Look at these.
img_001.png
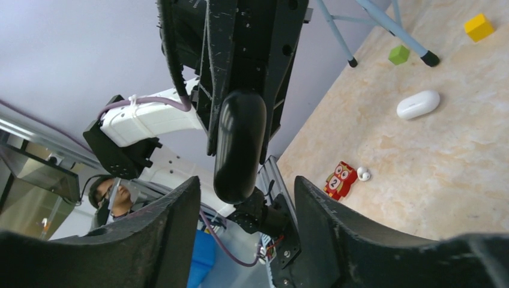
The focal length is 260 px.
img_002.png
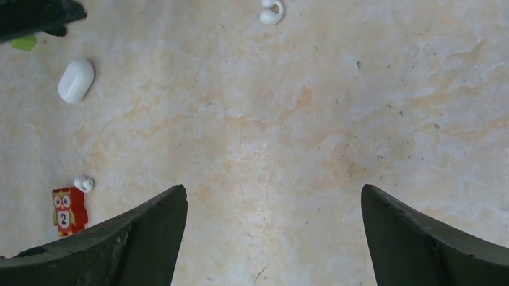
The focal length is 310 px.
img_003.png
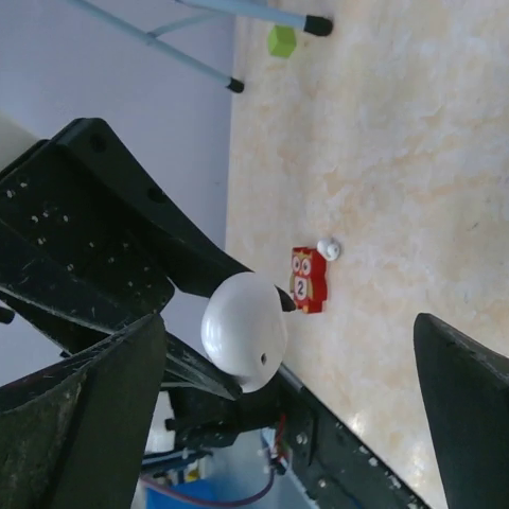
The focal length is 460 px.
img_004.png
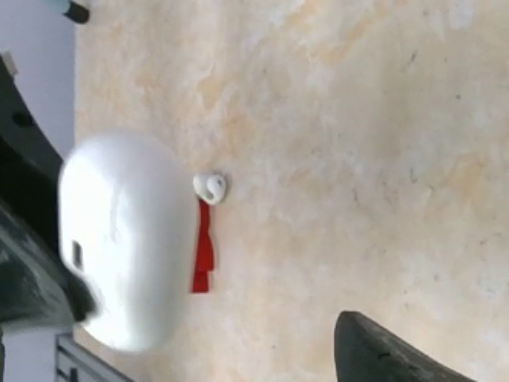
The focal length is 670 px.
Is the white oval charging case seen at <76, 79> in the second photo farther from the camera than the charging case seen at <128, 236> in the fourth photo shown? Yes.
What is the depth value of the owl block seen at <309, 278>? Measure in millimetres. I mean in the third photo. 495 mm.
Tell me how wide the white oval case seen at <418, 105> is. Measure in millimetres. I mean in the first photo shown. 35 mm.
